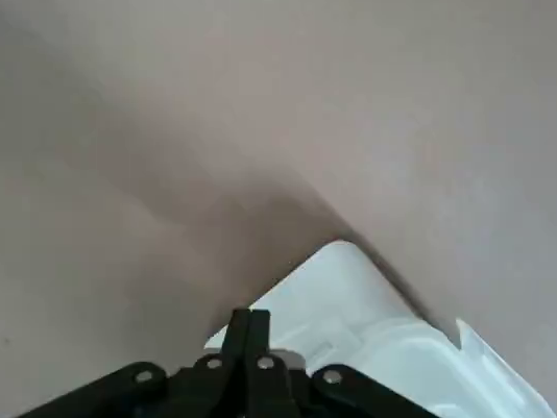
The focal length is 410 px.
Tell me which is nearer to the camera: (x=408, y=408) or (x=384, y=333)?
(x=408, y=408)

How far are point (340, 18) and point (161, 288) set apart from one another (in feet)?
0.66

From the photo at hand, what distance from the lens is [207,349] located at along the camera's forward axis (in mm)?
277

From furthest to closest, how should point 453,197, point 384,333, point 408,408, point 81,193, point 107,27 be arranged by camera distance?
point 453,197 → point 81,193 → point 107,27 → point 384,333 → point 408,408

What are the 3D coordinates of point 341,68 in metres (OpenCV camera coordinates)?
(0.037, -0.082, 0.233)

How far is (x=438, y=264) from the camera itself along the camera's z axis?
28.3cm

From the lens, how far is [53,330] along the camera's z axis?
270 mm

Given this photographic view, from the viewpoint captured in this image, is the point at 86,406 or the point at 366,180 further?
the point at 366,180

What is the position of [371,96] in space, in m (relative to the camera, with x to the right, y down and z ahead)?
(0.056, -0.067, 0.240)

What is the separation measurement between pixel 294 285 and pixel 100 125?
0.15 meters

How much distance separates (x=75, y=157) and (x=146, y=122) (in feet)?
0.15

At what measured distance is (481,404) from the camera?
0.16 metres

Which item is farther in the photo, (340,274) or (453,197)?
(453,197)

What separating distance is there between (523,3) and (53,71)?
0.881ft

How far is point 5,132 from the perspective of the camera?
0.23m

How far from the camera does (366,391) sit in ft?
0.32

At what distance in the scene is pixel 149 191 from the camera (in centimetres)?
24.5

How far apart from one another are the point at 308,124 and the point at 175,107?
0.256 feet

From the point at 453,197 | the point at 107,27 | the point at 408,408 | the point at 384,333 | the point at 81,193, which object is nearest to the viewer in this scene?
the point at 408,408

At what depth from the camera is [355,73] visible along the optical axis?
0.23 meters

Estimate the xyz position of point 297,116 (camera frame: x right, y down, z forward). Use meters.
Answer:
(0.011, -0.055, 0.239)

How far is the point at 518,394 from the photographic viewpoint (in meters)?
0.18

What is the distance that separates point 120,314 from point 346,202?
6.61 inches
